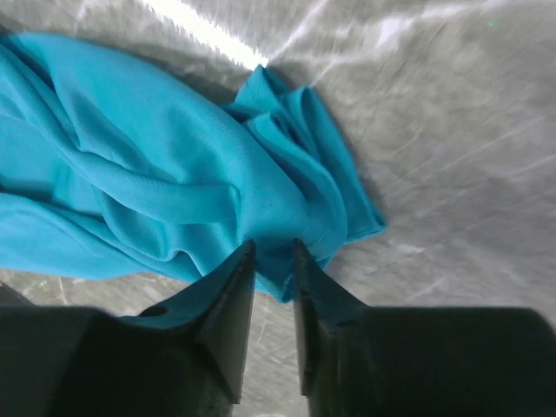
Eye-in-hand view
How far away along the pointing direction is the teal cloth seen at <130, 175> from the gripper fingertips? A rough figure will do.
Answer:
Around 33 mm to go.
Which way must you shift to be aligned with the teal cloth seen at <130, 175>: left or right?
Answer:
For the teal cloth seen at <130, 175>, it's left.
